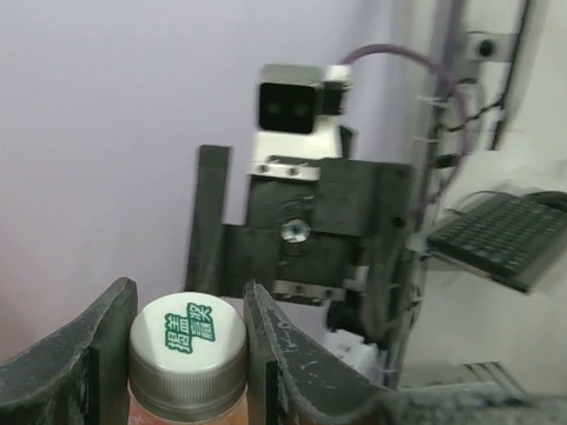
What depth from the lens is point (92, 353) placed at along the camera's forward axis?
0.087 metres

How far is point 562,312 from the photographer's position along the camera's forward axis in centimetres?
132.5

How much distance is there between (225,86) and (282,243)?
1.381 ft

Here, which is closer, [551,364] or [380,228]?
[380,228]

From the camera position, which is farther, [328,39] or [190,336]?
[328,39]

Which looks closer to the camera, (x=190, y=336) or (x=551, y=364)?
(x=190, y=336)

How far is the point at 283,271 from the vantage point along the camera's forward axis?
351 millimetres

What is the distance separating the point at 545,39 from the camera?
3.197ft

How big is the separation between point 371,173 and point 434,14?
489mm

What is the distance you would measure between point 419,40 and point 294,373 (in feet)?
2.504

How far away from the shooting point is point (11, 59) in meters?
0.620

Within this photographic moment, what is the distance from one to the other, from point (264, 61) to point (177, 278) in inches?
13.82

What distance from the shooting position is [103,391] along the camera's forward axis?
0.305 feet

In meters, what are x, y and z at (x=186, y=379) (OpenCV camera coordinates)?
(-0.022, 0.039, 0.114)

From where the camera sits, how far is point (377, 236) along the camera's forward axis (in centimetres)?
32.3

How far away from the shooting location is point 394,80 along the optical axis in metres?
0.802

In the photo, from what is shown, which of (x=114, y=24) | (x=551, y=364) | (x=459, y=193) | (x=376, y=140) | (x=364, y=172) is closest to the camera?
(x=364, y=172)

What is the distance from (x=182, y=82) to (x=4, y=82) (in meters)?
0.234

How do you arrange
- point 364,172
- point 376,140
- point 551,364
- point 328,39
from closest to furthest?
point 364,172 → point 328,39 → point 376,140 → point 551,364

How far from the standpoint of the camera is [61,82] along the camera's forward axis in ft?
2.123

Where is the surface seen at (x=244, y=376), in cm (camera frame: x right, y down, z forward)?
(-1.0, 4.1, 12.5)

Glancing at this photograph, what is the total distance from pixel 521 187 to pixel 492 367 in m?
0.373

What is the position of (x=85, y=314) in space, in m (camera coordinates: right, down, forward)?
(-0.044, 0.023, 0.107)
